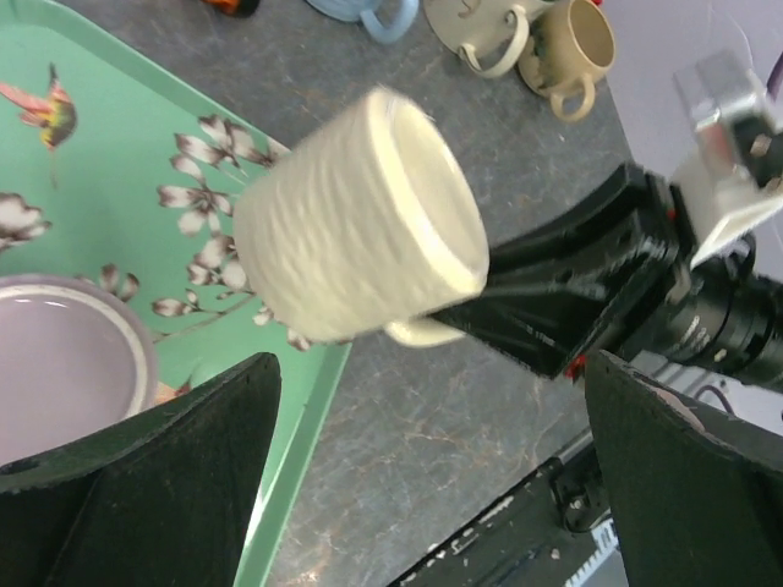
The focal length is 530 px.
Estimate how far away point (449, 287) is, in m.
0.214
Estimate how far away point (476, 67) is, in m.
0.549
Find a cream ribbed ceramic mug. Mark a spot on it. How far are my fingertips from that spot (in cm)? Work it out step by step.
Where the fingertips would meet: pixel (429, 361), depth ≈ 14.9 cm
Cream ribbed ceramic mug: pixel (361, 232), depth ≈ 20.4 cm
Forward = object depth - fingertip depth = 20.4 - 14.9 = 5.5 cm
Right of the fingertips ≈ -2.7 cm
Down from the fingertips ≈ -4.3 cm
Straight-line distance = √(forward² + right² + down²) = √(5.5² + (-2.7)² + (-4.3)²) = 7.5 cm
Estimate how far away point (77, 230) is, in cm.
33.2
